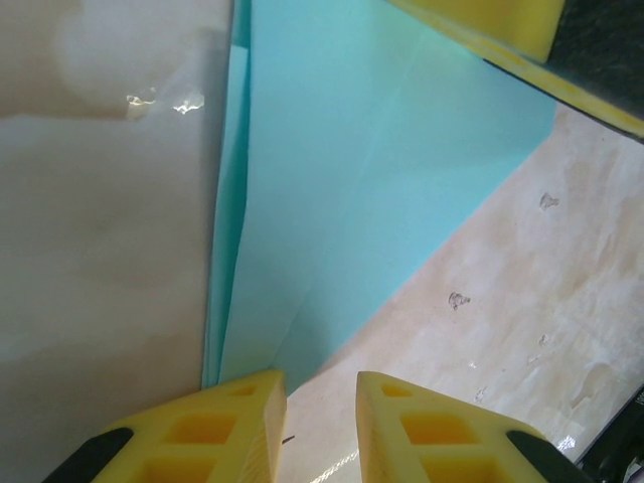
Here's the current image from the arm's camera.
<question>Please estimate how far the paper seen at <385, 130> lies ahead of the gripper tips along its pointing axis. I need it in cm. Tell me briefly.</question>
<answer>Close to 2 centimetres.</answer>
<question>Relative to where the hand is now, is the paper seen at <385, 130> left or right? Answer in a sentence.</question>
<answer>That's right.</answer>
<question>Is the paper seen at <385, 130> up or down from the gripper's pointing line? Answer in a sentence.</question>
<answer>The gripper should go up.</answer>
